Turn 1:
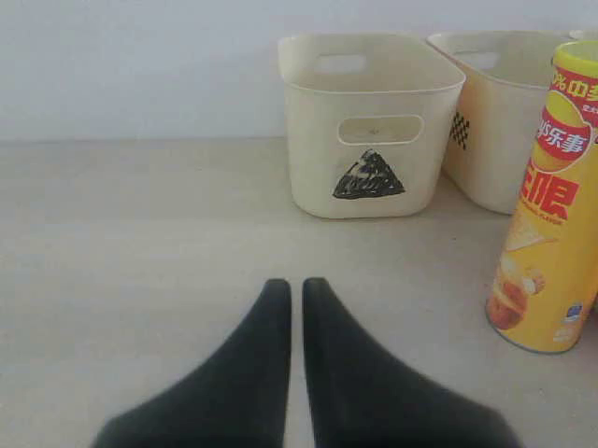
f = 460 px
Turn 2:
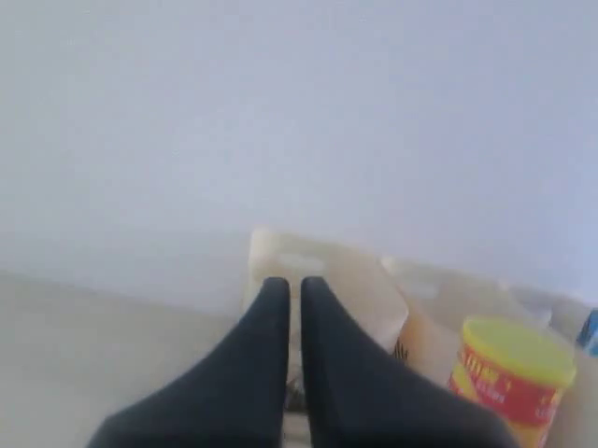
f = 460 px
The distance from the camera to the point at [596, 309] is 66.5 centimeters.
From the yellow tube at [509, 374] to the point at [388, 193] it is 42.9 centimeters.
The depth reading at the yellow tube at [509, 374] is 28.1 centimeters.
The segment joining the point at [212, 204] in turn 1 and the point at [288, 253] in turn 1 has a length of 12.7 centimeters.
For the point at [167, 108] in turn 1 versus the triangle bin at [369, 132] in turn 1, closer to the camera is the triangle bin at [369, 132] in turn 1.
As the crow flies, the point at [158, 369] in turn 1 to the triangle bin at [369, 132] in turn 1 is 36.5 centimeters.
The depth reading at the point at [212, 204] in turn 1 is 52.4 centimeters.
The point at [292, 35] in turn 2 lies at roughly 62.5 centimeters from the camera.
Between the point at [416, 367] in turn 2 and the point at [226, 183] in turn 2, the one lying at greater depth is the point at [226, 183] in turn 2.
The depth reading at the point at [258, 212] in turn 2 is 68.6 centimeters.
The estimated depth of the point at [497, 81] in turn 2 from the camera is 65.3 centimeters.
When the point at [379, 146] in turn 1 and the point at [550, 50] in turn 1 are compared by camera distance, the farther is the point at [550, 50] in turn 1.
